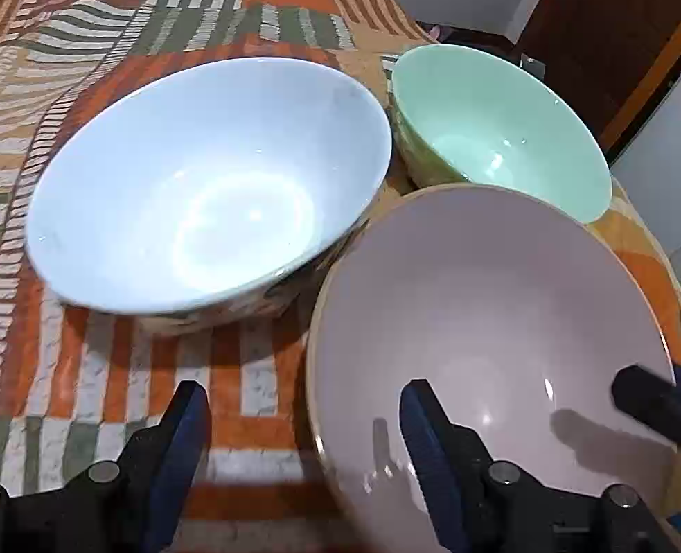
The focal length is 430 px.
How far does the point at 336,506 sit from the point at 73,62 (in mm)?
371

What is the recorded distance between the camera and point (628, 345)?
0.506ft

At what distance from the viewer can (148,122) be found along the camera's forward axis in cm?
18.0

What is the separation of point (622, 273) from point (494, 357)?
71mm

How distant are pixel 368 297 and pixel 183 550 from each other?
106 millimetres

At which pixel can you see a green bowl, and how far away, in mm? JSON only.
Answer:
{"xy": [500, 138], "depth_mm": 260}

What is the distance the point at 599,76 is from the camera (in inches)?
59.78

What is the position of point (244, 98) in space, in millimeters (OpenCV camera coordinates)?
(-45, -86, 188)

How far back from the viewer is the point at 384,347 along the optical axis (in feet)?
0.466

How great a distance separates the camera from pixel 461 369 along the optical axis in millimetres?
172

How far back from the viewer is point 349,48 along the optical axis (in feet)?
1.118

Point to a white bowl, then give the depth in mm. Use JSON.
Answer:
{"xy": [209, 187], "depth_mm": 196}

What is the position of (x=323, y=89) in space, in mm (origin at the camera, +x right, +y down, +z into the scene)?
(-6, -81, 172)

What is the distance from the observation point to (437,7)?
165.1 centimetres

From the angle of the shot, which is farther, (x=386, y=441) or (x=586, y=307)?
(x=586, y=307)

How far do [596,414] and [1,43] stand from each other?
616 mm

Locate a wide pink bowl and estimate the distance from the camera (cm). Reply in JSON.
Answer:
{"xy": [486, 332], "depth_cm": 17.6}

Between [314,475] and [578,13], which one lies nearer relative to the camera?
[314,475]

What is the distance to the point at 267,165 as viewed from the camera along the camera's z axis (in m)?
0.198

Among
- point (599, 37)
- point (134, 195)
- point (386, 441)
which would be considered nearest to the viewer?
point (386, 441)
